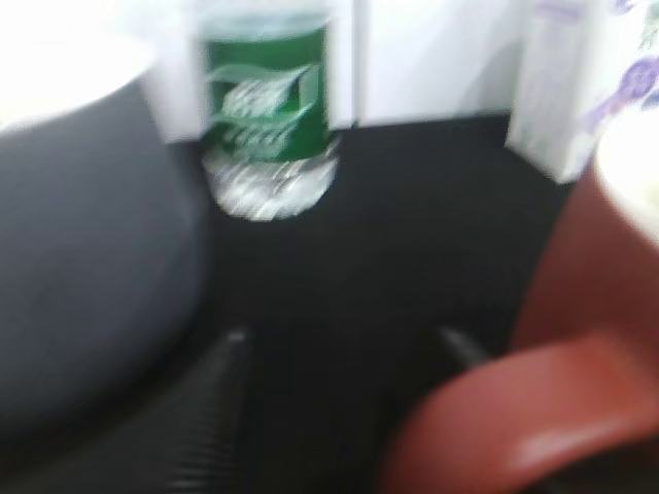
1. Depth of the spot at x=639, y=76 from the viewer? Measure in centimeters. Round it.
Approximately 24 cm.
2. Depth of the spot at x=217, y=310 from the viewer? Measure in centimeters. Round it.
Approximately 17 cm.
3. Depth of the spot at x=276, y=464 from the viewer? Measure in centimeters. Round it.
Approximately 13 cm.
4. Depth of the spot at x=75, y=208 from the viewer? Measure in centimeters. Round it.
Approximately 12 cm.
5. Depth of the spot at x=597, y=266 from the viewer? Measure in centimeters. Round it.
Approximately 8 cm.
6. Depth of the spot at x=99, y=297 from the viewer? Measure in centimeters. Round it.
Approximately 13 cm.
